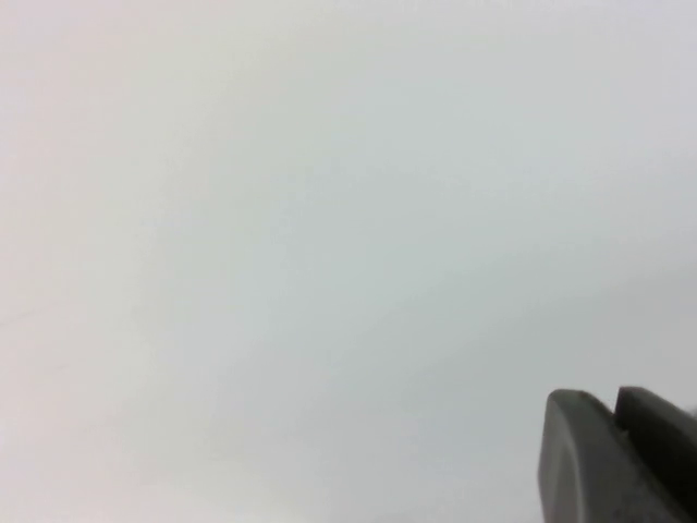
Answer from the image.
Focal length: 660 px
What distance separates the spot at pixel (x=460, y=389) from the camera? Roughly is fine.
around 0.45 m
What's the camera's distance to the spot at pixel (x=269, y=369)? Roughly is fine.
around 0.44 m
What's the camera depth reading for the spot at pixel (x=270, y=263)? Roughly is fine.
around 0.37 m
What depth would a depth sensor at the camera report for the spot at pixel (x=332, y=327)? Roughly is fine.
around 0.41 m
which one is more distant the spot at pixel (x=253, y=227) or the spot at pixel (x=335, y=502)
the spot at pixel (x=335, y=502)
The spot at pixel (x=263, y=485): more than 0.3 m from the lens or not? Answer yes or no.
yes
